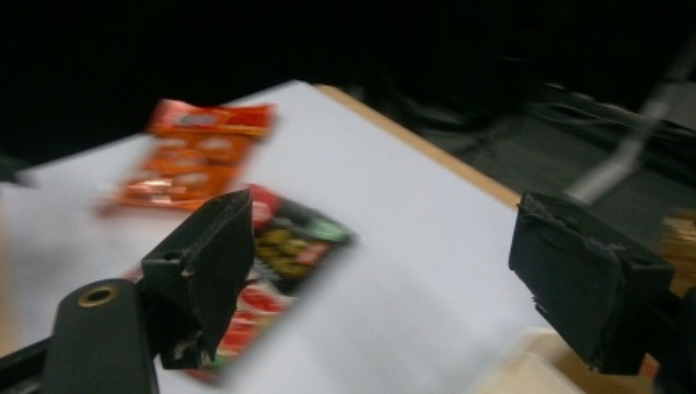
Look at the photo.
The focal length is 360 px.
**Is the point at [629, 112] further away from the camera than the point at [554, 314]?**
Yes.

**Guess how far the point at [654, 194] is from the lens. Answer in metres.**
1.397 m.

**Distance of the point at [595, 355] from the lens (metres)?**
0.071 m.

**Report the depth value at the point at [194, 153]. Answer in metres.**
0.499 m.

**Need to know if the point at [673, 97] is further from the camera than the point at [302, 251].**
Yes.

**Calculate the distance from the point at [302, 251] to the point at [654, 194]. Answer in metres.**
1.622 m.

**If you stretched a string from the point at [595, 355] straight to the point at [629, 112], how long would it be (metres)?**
2.271 m.

